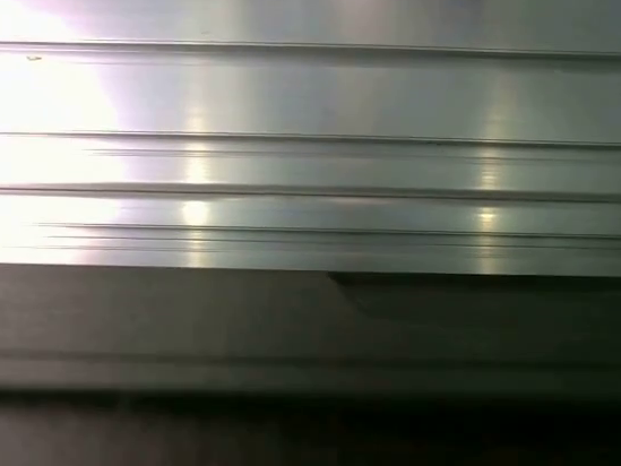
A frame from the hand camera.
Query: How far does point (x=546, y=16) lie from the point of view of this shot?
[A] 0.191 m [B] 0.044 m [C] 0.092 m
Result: [A]
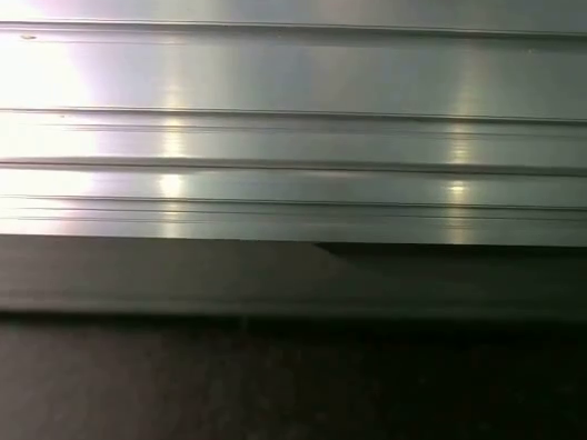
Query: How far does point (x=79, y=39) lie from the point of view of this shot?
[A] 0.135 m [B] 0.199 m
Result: [B]
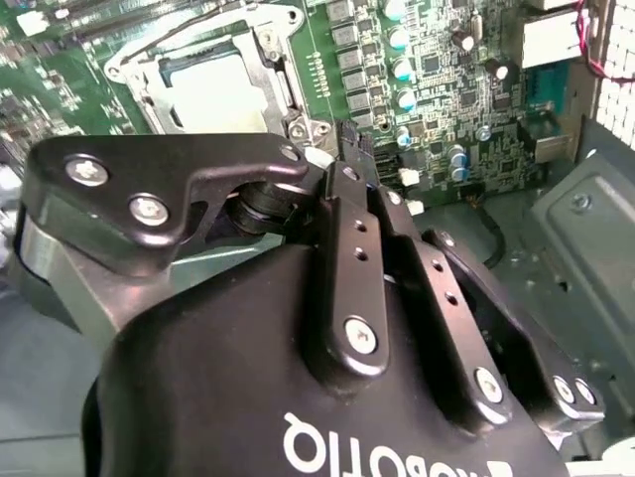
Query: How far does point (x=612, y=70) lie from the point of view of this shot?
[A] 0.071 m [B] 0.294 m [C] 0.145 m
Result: [C]
